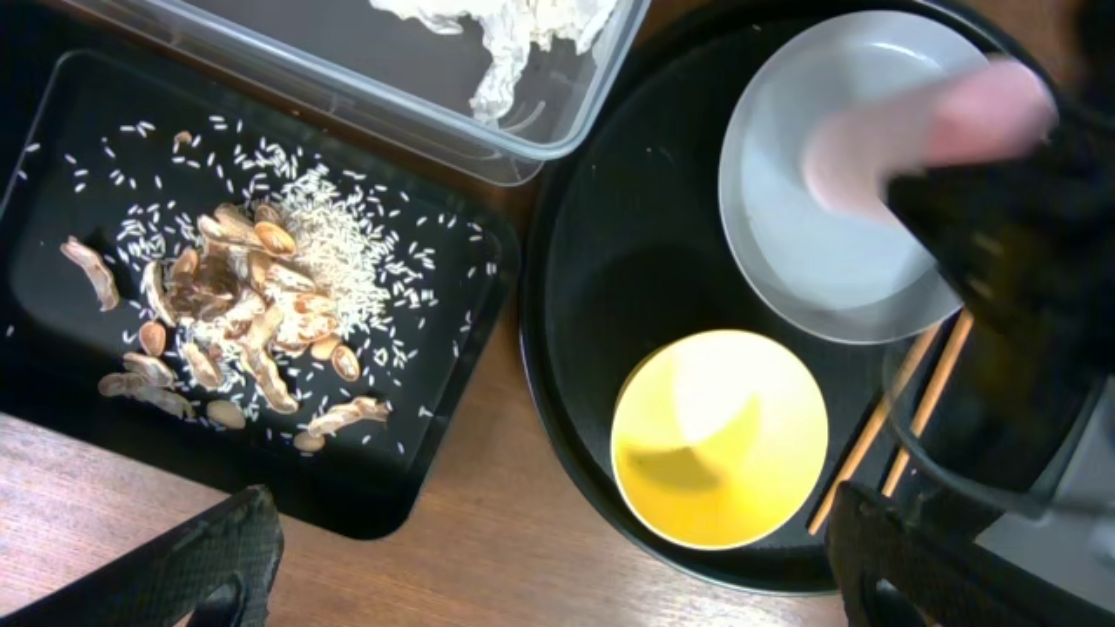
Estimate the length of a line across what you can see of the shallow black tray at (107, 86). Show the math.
Actual size ≈ 19.4 cm
Edges: (126, 454), (271, 110)
Apparent size = √((271 − 126)² + (454 − 110)²) = 373 px
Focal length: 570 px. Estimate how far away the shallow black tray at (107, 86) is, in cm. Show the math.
Distance = focal length × actual size ÷ apparent size = 570 × 19.4 ÷ 373 = 29.6 cm
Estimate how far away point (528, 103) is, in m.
0.308
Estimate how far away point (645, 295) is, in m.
0.336
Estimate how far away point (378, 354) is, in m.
0.318
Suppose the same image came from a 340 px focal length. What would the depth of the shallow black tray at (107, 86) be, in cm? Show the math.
Distance = focal length × actual size ÷ apparent size = 340 × 19.4 ÷ 373 = 17.7 cm
